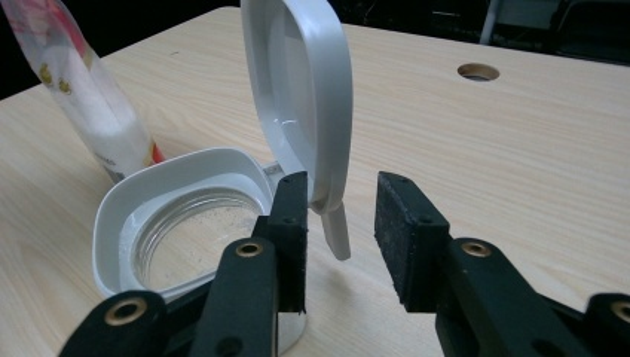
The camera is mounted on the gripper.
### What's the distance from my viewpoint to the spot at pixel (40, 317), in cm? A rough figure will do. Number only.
22

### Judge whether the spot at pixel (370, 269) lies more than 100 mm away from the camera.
yes

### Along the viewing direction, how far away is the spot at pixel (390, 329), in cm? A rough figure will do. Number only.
19

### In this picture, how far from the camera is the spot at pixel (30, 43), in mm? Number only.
196

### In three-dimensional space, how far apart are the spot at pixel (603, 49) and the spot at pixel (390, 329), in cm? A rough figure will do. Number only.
104

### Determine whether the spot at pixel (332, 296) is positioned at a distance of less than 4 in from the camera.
no

